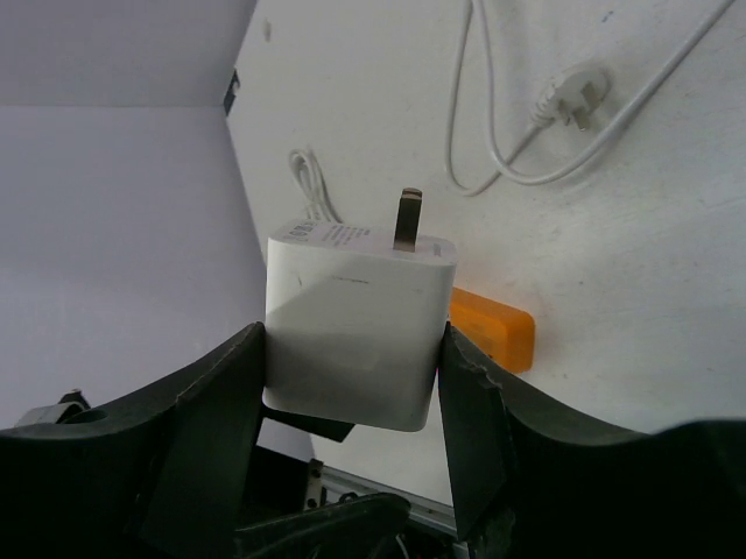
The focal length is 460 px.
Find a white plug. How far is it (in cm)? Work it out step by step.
Position in the image: (574, 93)
Opposite edges: (548, 86), (594, 111)
Size in the image = √((594 − 548)² + (111 − 86)²) = 52 px
Actual size ≈ 3.2 cm
Distance from the camera = focal length × actual size / size in the image = 460 × 3.2 / 52 = 28.3 cm
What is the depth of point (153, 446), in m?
0.07
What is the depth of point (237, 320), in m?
0.86
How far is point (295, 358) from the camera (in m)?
0.14
